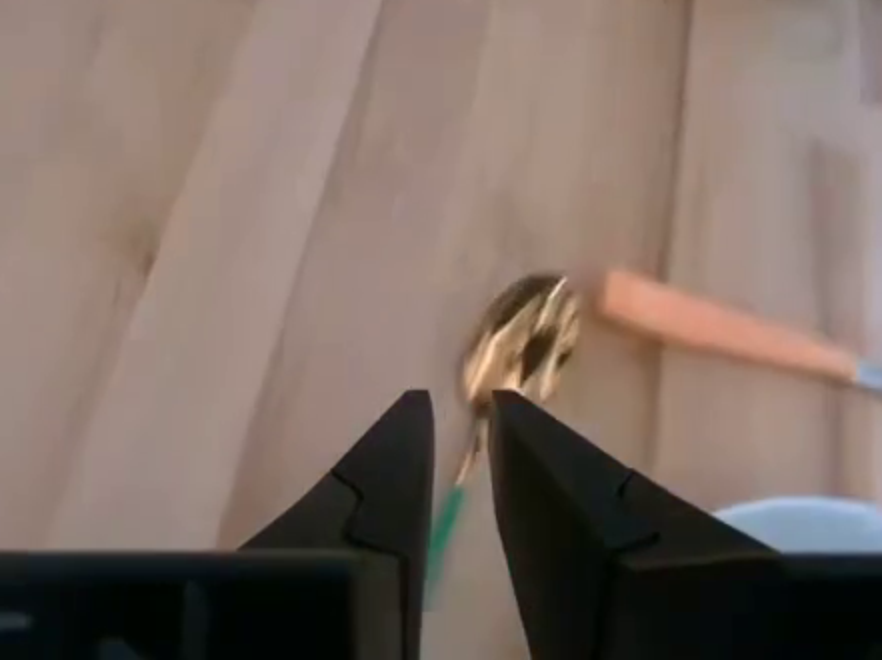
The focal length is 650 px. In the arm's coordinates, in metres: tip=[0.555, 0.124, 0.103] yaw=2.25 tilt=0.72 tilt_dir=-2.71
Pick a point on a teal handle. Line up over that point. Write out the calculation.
Teal handle: at (449, 507)
Going straight down, the gripper lands at: (374, 467)
Error right in the image ≈ 0.024 m
Error up in the image ≈ -0.012 m
Image right, in the arm's axes = (cos(yaw), sin(yaw)) = (cos(2.25), sin(2.25)) = (-0.628, 0.778)
Image up, in the arm's axes = (-sin(yaw), cos(yaw)) = (-0.778, -0.628)
Move = error right × image right + error up × image up = 0.024 × (-0.628, 0.778) + (-0.012) × (-0.778, -0.628) = (-0.006, 0.026) m
Goal = tip + move = (0.555, 0.124) + (-0.006, 0.026) = (0.549, 0.150) m
Distance to move = √((-0.006)² + 0.026²) = 0.027 m
Lined up to begin with (within 0.02 m)? 0.027 ≥ 0.02, so no
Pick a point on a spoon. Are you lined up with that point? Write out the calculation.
Spoon: at (529, 327)
Going straight down, the gripper lands at: (374, 467)
Error right in the image ≈ 0.047 m
Error up in the image ≈ 0.044 m
Image right, in the arm's axes = (cos(yaw), sin(yaw)) = (cos(2.25), sin(2.25)) = (-0.628, 0.778)
Image up, in the arm's axes = (-sin(yaw), cos(yaw)) = (-0.778, -0.628)
Move = error right × image right + error up × image up = 0.047 × (-0.628, 0.778) + 0.044 × (-0.778, -0.628) = (-0.064, 0.009) m
Goal = tip + move = (0.555, 0.124) + (-0.064, 0.009) = (0.491, 0.133) m
Distance to move = √((-0.064)² + 0.009²) = 0.065 m
Lined up (within 0.02 m)? 0.065 ≥ 0.02, so no
